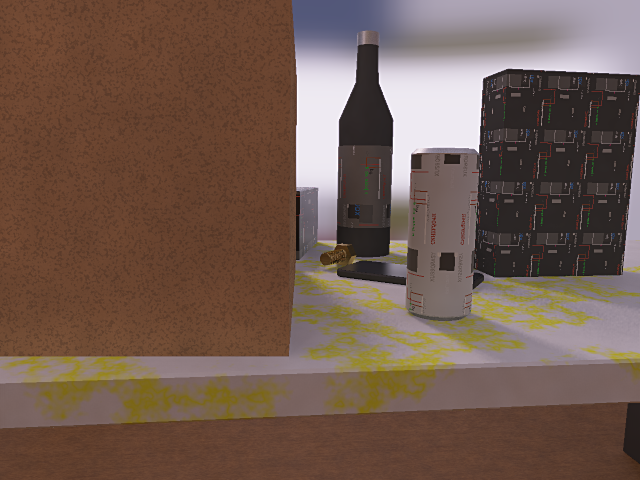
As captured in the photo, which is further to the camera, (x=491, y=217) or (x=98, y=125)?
(x=491, y=217)

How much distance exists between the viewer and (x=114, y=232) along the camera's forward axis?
0.301 metres

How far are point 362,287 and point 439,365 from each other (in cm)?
20.6

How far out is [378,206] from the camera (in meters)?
0.680

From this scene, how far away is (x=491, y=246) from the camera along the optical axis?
57.0 cm

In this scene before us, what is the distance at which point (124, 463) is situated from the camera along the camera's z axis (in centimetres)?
159.7

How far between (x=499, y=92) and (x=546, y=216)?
0.147 meters

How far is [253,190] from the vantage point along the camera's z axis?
300 millimetres

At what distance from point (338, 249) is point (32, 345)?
37.3 centimetres

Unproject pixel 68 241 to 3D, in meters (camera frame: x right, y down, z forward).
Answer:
(-0.150, 0.001, 0.301)

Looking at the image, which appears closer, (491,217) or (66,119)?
(66,119)

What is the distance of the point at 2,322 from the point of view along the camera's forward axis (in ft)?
1.004

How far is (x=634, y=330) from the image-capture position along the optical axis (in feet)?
1.241

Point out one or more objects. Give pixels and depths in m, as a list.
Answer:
- box (555, 172): 0.557 m
- can (441, 232): 0.383 m

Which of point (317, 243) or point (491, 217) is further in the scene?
point (317, 243)

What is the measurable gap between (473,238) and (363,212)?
29.3 cm

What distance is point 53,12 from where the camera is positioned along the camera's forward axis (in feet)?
0.929

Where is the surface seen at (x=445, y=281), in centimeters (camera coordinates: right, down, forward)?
(9.6, 3.2, 38.7)
